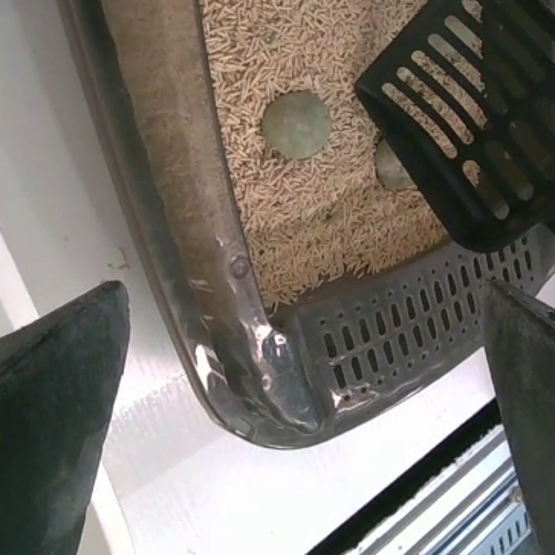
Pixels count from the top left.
end effector tip to the black slotted scoop at [468, 92] distance:
16.9 cm
